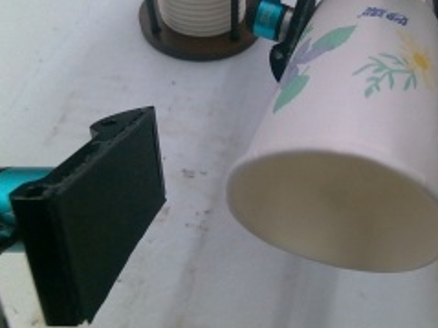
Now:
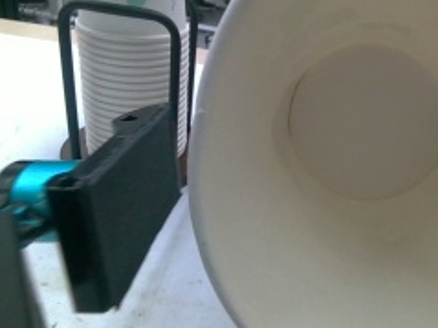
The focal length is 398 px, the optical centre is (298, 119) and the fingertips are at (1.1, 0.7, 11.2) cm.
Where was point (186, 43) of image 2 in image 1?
out of view
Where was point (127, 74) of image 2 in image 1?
out of view
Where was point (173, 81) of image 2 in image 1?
out of view
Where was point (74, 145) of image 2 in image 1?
[150, 12]
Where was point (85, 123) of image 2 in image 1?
out of view
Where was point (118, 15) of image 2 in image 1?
out of view
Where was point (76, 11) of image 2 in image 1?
out of view
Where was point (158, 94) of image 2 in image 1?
out of view
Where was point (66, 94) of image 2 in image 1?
out of view
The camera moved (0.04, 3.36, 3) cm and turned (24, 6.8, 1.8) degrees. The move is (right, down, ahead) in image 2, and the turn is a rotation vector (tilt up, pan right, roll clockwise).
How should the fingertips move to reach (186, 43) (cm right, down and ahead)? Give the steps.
In image 1: out of view, so can't triangulate
Depth ≈ 27.1 cm
Right of the camera = (x - centre x) × depth / focal length = (186 - 298) × 27.1 / 398 = -7.6 cm
Down from the camera = (y - centre y) × depth / focal length = (43 - 119) × 27.1 / 398 = -5.2 cm
Offset = (right, down, depth) - fingertips = (-7.6, -5.2, 27.1) - (1.1, 0.7, 11.2) = (-8.7, -5.9, 15.9) cm
If I closed now, would that point be between the fingertips? no
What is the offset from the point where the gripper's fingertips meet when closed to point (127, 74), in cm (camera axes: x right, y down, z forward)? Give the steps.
In image 1: out of view, so can't triangulate
Depth ≈ 25.0 cm
Right of the camera = (x - centre x) × depth / focal length = (127 - 298) × 25.0 / 398 = -10.7 cm
Down from the camera = (y - centre y) × depth / focal length = (74 - 119) × 25.0 / 398 = -2.8 cm
Offset = (right, down, depth) - fingertips = (-10.7, -2.8, 25.0) - (1.1, 0.7, 11.2) = (-11.8, -3.5, 13.8) cm
If I closed now, would that point be between the fingertips? no
